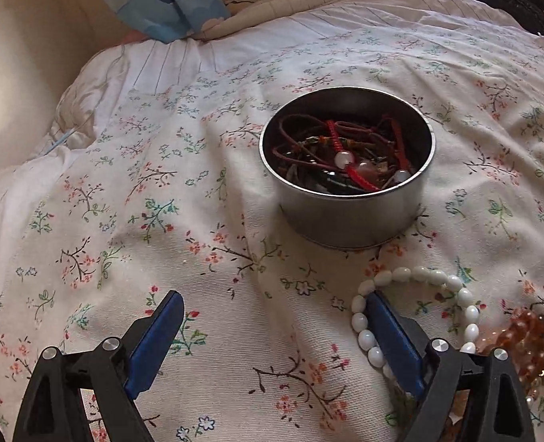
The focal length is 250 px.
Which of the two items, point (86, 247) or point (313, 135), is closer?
point (313, 135)

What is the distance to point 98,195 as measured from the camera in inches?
8.99

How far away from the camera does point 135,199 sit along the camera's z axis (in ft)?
0.623

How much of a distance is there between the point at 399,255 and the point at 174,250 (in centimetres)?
14.6

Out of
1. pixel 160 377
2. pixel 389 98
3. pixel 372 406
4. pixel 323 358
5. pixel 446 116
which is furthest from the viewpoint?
pixel 446 116

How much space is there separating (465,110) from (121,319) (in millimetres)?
325

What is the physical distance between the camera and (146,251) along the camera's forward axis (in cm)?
16.7

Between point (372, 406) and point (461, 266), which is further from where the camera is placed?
point (461, 266)

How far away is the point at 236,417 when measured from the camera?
0.093m

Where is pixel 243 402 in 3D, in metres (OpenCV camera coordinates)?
(-0.014, 0.090, 0.098)

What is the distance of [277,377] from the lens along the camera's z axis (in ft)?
0.340

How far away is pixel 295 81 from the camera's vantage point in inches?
10.08

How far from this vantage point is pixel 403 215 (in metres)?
0.116

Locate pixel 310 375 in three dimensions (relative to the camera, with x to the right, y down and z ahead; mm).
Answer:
(17, 67, 92)

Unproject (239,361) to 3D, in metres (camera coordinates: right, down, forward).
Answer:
(-0.017, 0.074, 0.114)

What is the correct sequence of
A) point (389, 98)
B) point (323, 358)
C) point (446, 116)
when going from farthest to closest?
point (446, 116) > point (389, 98) > point (323, 358)

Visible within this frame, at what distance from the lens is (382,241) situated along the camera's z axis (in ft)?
0.422

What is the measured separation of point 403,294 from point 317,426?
0.252 ft

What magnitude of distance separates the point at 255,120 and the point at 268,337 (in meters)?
0.188

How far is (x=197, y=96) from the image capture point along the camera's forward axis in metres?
0.347

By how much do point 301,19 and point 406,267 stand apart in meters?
0.669

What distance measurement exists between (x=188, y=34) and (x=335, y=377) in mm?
893

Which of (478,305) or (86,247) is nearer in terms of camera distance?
(478,305)
